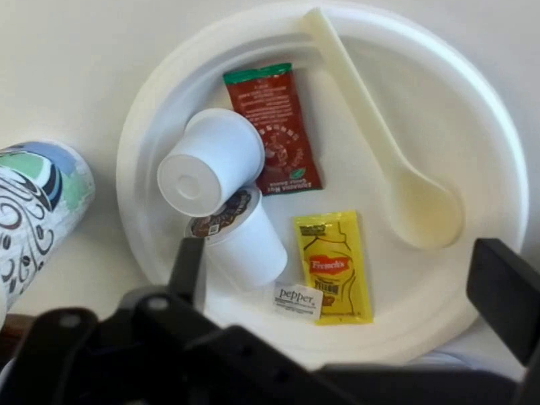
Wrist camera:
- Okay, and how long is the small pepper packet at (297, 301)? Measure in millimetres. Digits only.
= 32
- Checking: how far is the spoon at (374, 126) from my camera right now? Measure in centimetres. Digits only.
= 25.7
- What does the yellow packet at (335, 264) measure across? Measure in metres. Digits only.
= 0.038
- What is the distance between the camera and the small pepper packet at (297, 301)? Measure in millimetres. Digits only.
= 321
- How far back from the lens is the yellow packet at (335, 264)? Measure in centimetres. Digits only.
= 30.5
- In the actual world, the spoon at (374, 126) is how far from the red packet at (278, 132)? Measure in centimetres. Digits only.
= 5.1
